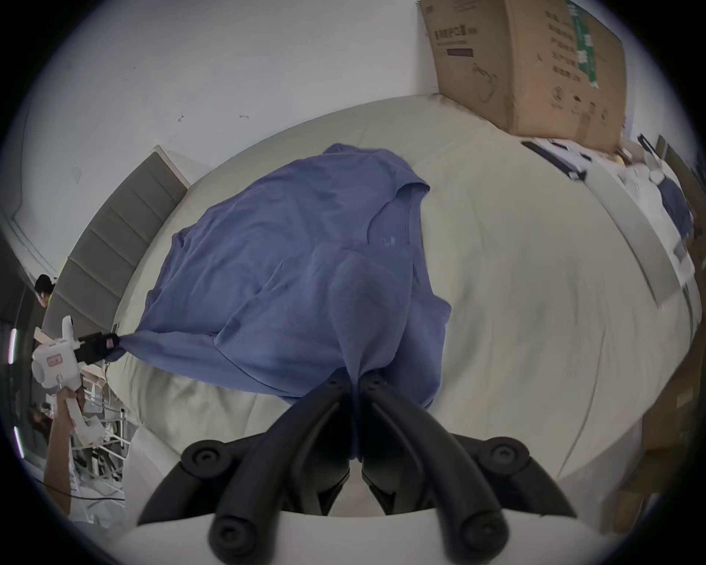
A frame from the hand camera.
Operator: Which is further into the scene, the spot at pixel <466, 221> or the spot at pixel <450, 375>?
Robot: the spot at pixel <466, 221>
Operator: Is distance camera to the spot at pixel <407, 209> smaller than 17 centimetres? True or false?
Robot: false
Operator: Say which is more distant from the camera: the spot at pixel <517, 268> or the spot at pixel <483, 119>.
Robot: the spot at pixel <483, 119>
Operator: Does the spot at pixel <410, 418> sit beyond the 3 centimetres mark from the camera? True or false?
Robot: true
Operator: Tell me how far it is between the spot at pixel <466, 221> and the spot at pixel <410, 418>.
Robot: 23.7 centimetres
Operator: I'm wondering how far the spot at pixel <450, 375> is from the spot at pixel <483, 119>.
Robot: 65.1 centimetres
